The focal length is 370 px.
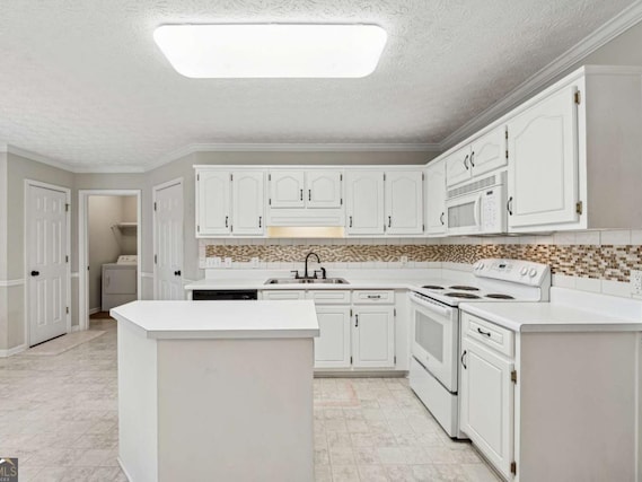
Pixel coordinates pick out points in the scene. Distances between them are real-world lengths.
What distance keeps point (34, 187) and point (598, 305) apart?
5.75 m

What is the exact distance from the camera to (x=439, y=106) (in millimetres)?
3102

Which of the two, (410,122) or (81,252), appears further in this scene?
(81,252)

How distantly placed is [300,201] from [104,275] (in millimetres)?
4675

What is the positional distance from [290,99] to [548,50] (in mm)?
1712

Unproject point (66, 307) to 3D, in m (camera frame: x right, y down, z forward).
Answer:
(-3.62, 0.94, 5.07)

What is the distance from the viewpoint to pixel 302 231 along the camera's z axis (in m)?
4.08

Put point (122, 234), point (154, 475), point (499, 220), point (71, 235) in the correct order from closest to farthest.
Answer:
1. point (154, 475)
2. point (499, 220)
3. point (71, 235)
4. point (122, 234)

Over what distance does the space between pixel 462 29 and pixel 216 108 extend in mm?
1939

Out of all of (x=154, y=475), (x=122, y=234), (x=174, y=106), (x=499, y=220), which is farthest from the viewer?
(x=122, y=234)

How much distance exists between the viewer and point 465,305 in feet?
7.85

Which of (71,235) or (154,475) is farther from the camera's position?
(71,235)

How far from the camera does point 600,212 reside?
1.76 meters

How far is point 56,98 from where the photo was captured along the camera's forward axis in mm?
2780

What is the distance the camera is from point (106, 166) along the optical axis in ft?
16.9

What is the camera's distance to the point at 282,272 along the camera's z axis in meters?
4.13

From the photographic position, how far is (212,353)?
1650 millimetres

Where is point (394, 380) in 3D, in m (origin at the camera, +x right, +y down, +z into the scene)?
(0.70, 1.34, 3.54)

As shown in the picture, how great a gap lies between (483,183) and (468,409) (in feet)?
4.99

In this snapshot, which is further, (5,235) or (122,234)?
(122,234)

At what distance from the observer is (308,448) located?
1.66 m

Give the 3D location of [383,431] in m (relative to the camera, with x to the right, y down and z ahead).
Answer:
(0.43, 1.33, 2.58)

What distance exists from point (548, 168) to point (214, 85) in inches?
85.5
